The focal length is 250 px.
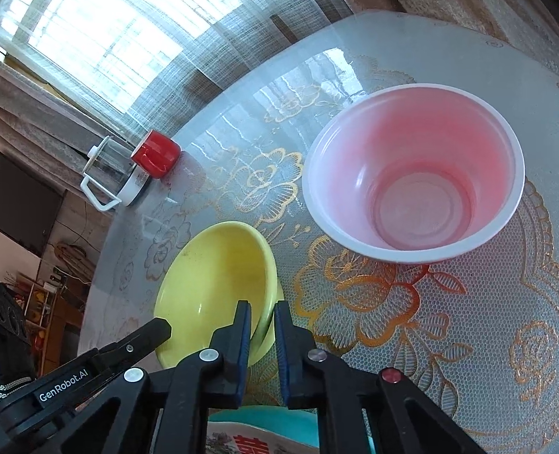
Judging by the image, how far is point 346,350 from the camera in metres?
0.120

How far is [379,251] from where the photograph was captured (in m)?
0.084

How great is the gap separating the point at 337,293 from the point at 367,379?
3.04 inches

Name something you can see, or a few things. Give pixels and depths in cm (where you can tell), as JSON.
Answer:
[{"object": "dark screen", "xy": [24, 203]}, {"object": "decorated plate", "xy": [251, 453]}, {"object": "red plastic bowl", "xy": [414, 175], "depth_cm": 14.6}]

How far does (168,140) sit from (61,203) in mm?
1270

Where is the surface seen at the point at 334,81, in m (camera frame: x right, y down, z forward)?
(0.076, -0.192, 0.276)

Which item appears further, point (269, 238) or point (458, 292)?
point (269, 238)

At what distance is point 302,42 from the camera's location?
1.542ft

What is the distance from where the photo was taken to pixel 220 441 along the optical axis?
8.7 centimetres

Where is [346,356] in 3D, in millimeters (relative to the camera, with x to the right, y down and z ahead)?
(38, 71, 117)

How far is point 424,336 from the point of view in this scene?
99 millimetres

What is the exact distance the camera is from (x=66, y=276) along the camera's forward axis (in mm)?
1552

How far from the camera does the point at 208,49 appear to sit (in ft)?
2.216

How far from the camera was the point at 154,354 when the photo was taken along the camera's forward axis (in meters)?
0.209

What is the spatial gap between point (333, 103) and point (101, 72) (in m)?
1.048

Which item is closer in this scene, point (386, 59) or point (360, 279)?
point (360, 279)

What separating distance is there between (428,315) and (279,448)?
9.6 centimetres

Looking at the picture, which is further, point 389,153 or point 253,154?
point 253,154
